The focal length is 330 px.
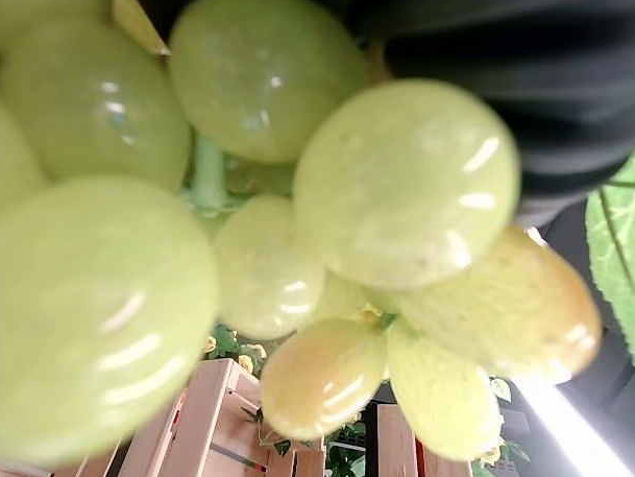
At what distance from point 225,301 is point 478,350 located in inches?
2.26

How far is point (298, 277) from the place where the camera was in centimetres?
7.1

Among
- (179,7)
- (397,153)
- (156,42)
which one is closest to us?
(397,153)

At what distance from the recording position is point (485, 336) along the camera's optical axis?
0.067 metres

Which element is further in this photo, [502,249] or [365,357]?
[365,357]

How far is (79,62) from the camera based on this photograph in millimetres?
61

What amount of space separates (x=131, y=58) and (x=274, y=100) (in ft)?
0.092

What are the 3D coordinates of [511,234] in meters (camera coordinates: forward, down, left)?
(0.066, -0.001, -0.040)

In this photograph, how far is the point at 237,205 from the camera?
0.265ft

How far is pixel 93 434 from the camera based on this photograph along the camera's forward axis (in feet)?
0.210

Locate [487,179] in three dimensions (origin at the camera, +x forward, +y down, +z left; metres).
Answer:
(0.055, -0.010, -0.029)

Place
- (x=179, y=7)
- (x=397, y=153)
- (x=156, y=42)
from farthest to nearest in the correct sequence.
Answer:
(x=156, y=42), (x=179, y=7), (x=397, y=153)

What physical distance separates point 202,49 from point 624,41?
0.071 meters

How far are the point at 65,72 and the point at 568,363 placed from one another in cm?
11.1

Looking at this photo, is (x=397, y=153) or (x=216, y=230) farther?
(x=216, y=230)

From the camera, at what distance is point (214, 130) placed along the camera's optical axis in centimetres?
7.0

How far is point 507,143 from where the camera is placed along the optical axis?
56 mm

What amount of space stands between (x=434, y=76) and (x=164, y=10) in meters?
0.062

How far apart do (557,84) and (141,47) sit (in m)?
0.078

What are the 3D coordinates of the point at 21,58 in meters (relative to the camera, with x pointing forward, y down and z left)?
(0.060, -0.031, 0.052)

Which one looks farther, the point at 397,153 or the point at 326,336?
the point at 326,336

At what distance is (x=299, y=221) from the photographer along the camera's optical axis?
0.071 metres

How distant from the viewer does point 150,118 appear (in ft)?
0.215
